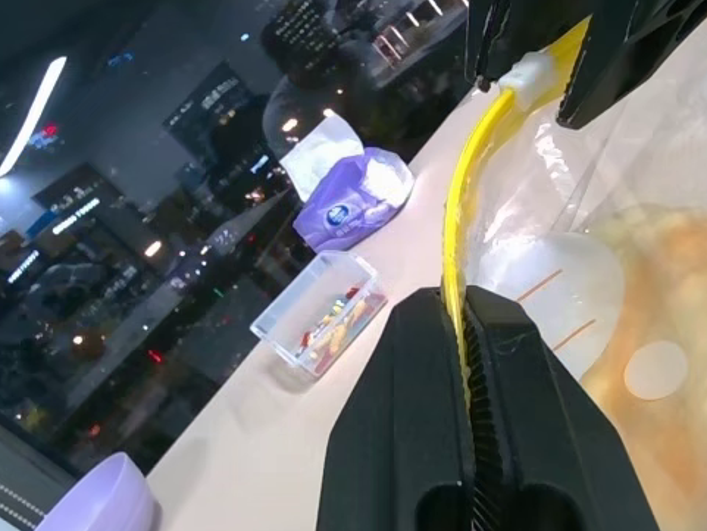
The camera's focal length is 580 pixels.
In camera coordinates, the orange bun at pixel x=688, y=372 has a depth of 15.1cm.
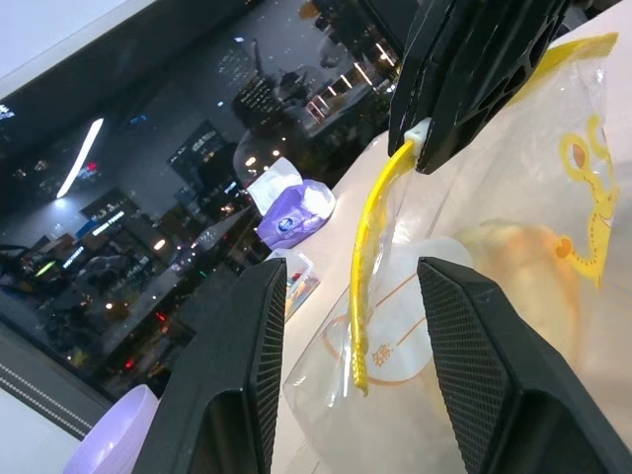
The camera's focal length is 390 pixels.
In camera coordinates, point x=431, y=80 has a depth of 11.3cm.
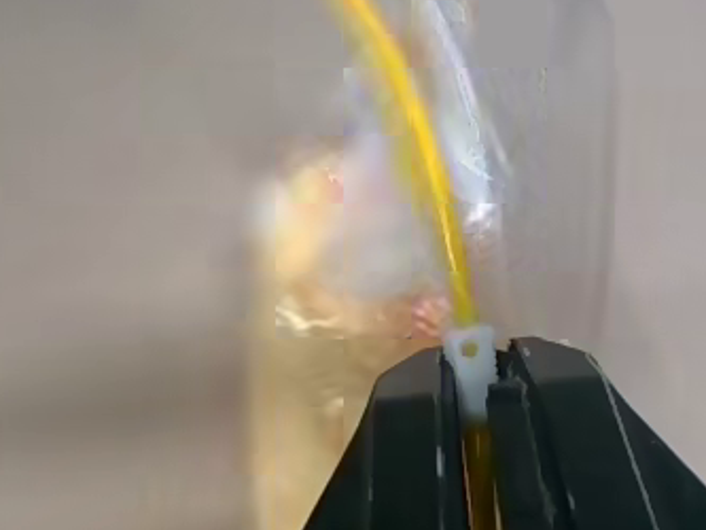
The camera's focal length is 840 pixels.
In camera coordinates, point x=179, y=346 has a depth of 20.3cm.
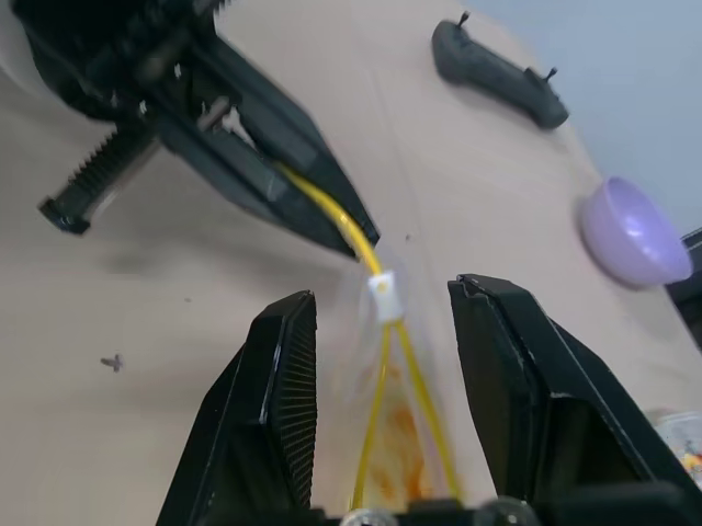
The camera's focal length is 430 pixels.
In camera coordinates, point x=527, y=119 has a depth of 58.5cm.
